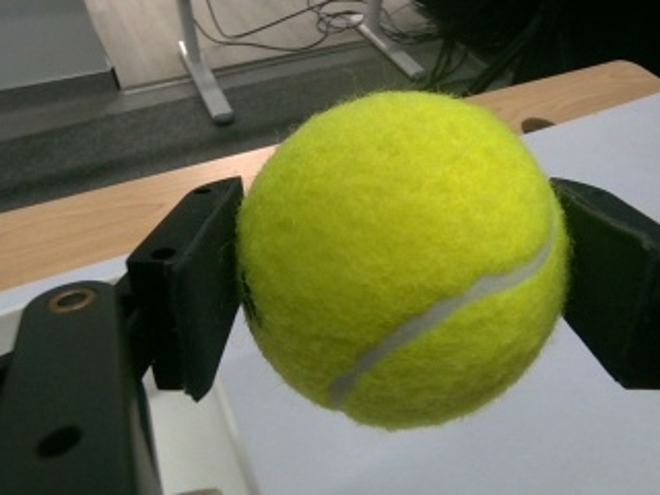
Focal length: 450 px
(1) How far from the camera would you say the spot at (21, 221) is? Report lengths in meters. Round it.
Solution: 0.4
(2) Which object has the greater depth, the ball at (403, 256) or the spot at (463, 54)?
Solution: spot at (463, 54)
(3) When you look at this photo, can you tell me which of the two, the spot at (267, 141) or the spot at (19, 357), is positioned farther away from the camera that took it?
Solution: spot at (267, 141)
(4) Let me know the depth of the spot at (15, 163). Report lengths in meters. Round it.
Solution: 1.4
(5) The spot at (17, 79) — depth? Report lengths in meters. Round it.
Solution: 1.5
